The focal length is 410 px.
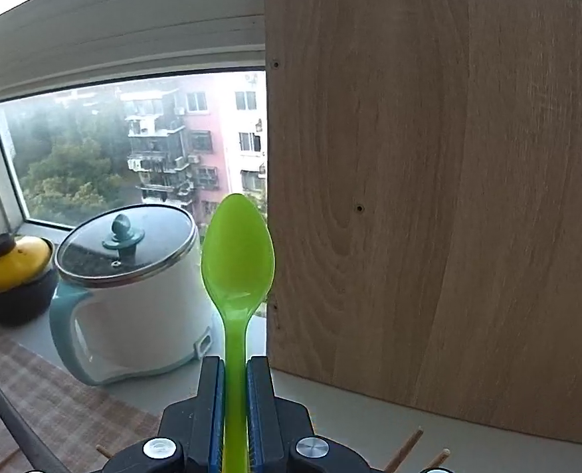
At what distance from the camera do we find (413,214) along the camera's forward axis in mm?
338

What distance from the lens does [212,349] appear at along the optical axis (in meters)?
0.49

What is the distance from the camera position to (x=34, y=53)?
0.47m

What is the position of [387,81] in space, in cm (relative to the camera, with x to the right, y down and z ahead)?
(8.0, -12.5, 30.8)

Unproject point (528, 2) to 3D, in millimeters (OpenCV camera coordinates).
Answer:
(188, -179, 237)

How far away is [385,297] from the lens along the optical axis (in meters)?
0.38

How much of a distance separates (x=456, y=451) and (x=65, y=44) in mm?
674

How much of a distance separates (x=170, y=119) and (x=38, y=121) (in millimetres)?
312

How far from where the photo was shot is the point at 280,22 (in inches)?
12.68

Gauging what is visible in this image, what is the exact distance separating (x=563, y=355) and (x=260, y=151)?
16.50 inches

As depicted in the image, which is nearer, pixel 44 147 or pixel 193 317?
pixel 193 317

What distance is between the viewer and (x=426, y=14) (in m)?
0.28

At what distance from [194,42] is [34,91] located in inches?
14.71

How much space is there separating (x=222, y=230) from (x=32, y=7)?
0.57 m

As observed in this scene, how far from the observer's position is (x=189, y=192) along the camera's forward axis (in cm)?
58.7

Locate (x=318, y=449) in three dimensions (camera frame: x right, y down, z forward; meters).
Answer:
(0.007, 0.045, 0.078)

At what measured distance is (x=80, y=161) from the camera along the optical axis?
638 millimetres

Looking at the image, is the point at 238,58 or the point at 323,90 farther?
the point at 238,58

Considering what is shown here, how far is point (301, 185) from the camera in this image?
37.1 centimetres

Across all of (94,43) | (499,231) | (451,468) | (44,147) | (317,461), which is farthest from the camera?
(44,147)

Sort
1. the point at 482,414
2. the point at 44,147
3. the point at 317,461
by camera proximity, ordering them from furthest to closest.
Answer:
the point at 44,147
the point at 482,414
the point at 317,461

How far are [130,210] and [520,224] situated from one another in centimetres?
44.7

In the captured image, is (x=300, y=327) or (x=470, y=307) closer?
(x=470, y=307)
